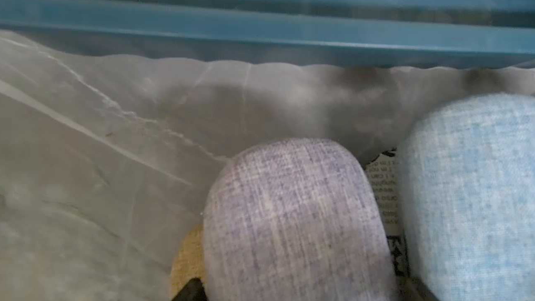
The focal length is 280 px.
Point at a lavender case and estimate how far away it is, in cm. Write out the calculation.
Location: (294, 236)
Endpoints: (203, 264), (392, 264)
Span in pixels = 392 - 203 = 189 px
Real span: about 5.6 cm
Distance from the camera = focal length * real span / span in pixels = 280 * 5.6 / 189 = 8.3 cm
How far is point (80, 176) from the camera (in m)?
0.13
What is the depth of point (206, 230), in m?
0.08
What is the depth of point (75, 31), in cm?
7.0
